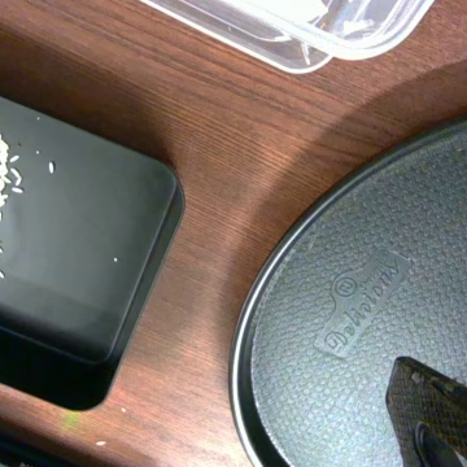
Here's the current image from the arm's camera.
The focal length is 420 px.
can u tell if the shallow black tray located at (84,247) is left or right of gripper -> left
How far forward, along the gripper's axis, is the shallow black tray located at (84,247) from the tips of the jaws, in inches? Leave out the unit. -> 7.3
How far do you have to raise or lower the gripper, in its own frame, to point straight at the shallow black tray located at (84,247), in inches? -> down by 2.5
